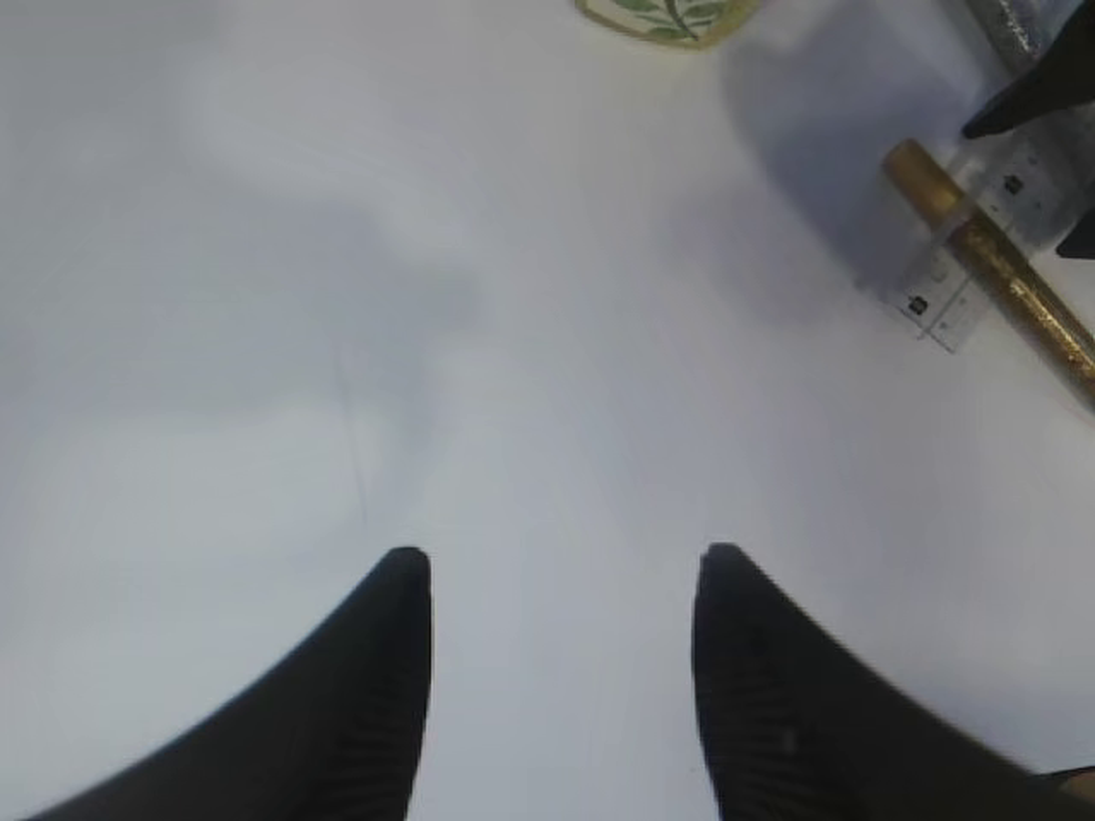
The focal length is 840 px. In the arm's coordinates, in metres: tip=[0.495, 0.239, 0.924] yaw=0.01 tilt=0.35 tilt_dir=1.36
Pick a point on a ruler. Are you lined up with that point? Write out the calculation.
Ruler: pixel (941, 291)
Going straight down, the gripper lands at: (519, 467)
Offset right in the image: about 0.136 m
Offset up in the image: about 0.058 m
Image right, in the arm's axes = (cos(yaw), sin(yaw)) = (cos(0.01), sin(0.01)) = (1.000, 0.010)
Image up, in the arm's axes = (-sin(yaw), cos(yaw)) = (-0.010, 1.000)
Move = offset right * image right + offset up * image up = 0.136 * (1.000, 0.010) + 0.058 * (-0.010, 1.000) = (0.135, 0.059) m
Goal = tip + move = (0.495, 0.239) + (0.135, 0.059) = (0.630, 0.298) m
Length of the move = sqrt(0.135^2 + 0.059^2) = 0.147 m
Lined up (within 0.02 m)? 0.147 >= 0.02, so no
